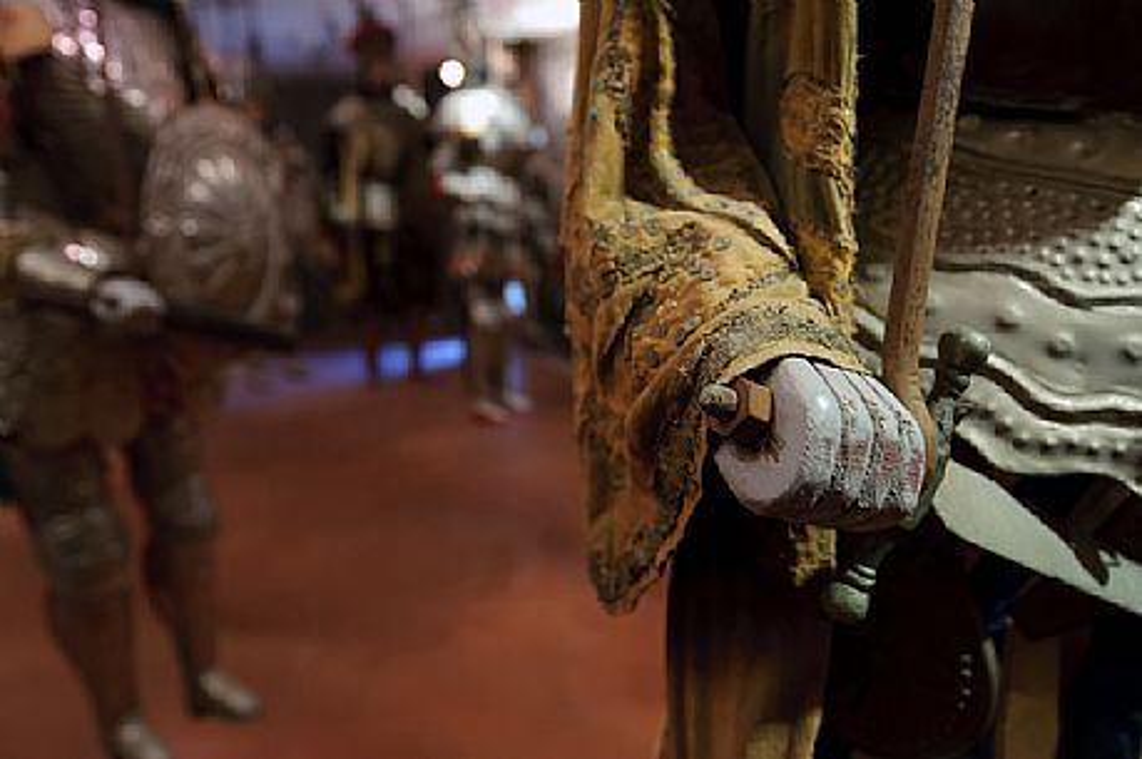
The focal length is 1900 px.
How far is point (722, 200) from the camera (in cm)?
140.0
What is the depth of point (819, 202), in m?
1.389
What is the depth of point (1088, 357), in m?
1.401
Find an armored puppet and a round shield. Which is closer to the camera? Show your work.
Armored puppet: at (381, 195), depth ~ 395.9 cm
Round shield: at (215, 215), depth ~ 216.6 cm
Depths: 216.6 < 395.9
Closer to the camera: round shield
